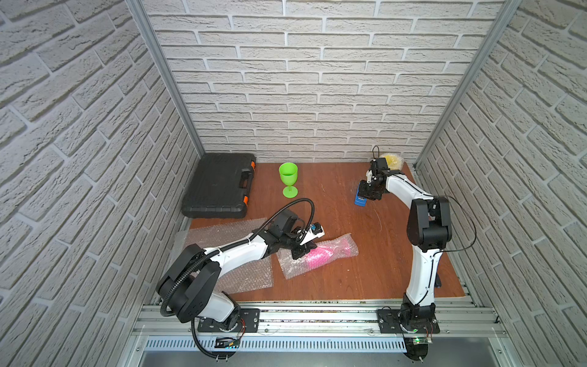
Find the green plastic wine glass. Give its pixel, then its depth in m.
(288, 171), 1.009 m
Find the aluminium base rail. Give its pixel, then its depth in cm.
(351, 328), 74.7 cm
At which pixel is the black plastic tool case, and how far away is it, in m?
(219, 185), 1.033 m
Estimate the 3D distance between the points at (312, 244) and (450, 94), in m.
0.867
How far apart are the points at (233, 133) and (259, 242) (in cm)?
70.1
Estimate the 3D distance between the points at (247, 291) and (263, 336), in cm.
15.7
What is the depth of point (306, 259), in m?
0.813
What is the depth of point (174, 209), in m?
0.960
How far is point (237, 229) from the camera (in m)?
0.969
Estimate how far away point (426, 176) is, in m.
1.208
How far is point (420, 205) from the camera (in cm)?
57.4
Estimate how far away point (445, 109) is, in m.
1.002
